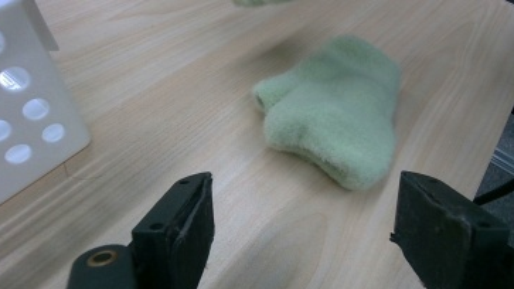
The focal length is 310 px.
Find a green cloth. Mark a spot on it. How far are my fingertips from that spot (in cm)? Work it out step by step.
Where the fingertips would meet: at (307, 190), depth ≈ 11.4 cm
Green cloth: at (329, 102), depth ≈ 17.1 cm
Ahead = object depth − fingertip depth = 17.1 − 11.4 = 5.7 cm
Right of the fingertips ≈ 1.7 cm
Down from the fingertips ≈ -4.5 cm
Distance = √(ahead² + right² + down²) = √(5.7² + 1.7² + (-4.5)²) = 7.5 cm
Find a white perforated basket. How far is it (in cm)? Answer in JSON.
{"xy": [34, 131], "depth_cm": 12.4}
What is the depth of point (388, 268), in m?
0.15
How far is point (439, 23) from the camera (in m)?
0.28
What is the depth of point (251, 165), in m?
0.17
